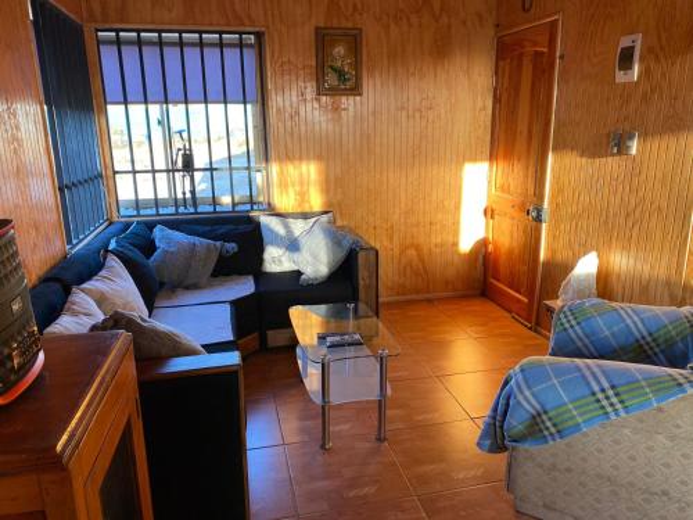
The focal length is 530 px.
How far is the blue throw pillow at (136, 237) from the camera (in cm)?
345.1
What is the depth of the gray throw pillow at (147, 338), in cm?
180.1
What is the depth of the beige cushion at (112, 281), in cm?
247.6
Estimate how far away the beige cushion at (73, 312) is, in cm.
198.7
